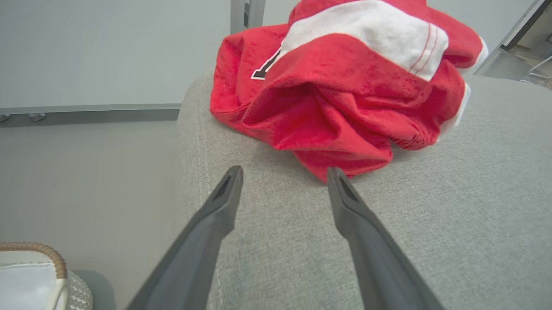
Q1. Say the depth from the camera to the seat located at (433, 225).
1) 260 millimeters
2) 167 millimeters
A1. 2

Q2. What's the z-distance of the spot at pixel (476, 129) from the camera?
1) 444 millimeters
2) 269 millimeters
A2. 2

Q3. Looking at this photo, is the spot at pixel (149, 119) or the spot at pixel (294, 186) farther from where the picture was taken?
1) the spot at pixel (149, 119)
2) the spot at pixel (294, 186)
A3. 1

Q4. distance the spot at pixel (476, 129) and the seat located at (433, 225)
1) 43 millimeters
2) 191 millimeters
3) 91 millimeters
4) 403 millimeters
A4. 2

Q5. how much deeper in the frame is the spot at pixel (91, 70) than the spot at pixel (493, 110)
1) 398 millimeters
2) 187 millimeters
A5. 2

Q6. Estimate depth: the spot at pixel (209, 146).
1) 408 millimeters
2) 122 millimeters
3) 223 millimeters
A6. 3

